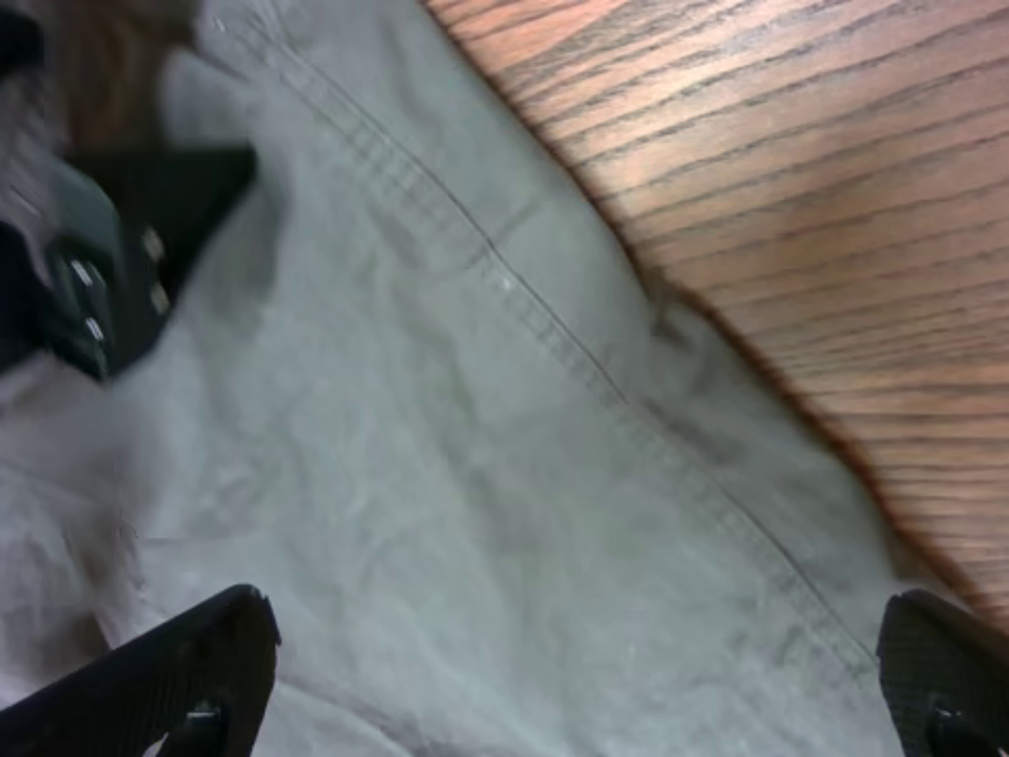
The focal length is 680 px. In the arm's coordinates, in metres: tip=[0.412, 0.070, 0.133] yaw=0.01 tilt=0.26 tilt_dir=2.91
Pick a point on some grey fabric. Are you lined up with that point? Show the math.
Grey fabric: pixel (425, 438)
Where the gripper would land: (686, 331)
Gap right in the picture ≈ -0.099 m
Gap up in the picture ≈ -0.052 m
Picture right, in the arm's axes = (cos(yaw), sin(yaw)) = (cos(0.01), sin(0.01)) = (1.000, 0.010)
Picture up, in the arm's axes = (-sin(yaw), cos(yaw)) = (-0.010, 1.000)
Move = gap right · picture right + gap up · picture up = -0.099 · (1.000, 0.010) + (-0.052) · (-0.010, 1.000) = (-0.098, -0.053) m
Goal = tip + move = (0.412, 0.070) + (-0.098, -0.053) = (0.314, 0.017) m
Length of the move = √((-0.098)² + (-0.053)²) = 0.111 m
Lined up (within 0.02 m)? 0.111 ≥ 0.02, so no
